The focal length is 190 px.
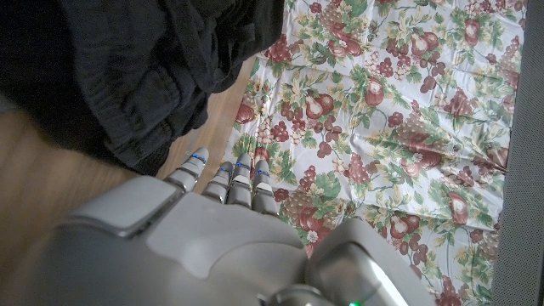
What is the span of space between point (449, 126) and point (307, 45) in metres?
0.515

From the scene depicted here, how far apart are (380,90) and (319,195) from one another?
0.355 metres

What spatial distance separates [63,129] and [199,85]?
70mm

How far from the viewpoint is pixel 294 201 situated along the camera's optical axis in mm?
547

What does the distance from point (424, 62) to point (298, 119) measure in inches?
17.99

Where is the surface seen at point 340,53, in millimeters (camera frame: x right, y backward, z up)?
(225, -589, 300)

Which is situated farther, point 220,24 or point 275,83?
point 275,83

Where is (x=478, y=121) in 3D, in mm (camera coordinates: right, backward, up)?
(674, -605, 106)

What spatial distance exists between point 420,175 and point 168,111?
72.6cm

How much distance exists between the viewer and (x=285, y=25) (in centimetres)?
59.1

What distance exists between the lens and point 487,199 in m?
0.582

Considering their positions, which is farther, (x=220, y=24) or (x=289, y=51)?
(x=289, y=51)

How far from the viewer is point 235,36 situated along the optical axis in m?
0.167

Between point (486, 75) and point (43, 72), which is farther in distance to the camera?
point (486, 75)

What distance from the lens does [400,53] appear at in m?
0.623

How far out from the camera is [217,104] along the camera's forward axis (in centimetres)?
35.3

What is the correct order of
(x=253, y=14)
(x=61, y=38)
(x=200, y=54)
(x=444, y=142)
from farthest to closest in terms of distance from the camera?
1. (x=444, y=142)
2. (x=253, y=14)
3. (x=200, y=54)
4. (x=61, y=38)

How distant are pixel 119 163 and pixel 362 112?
0.615m

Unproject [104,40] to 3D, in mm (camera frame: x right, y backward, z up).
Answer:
(-52, -60, 35)

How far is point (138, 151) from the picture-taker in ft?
0.427

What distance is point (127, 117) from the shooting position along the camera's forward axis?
0.286 ft

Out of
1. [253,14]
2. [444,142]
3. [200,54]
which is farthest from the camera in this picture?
[444,142]

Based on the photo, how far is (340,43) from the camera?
605mm
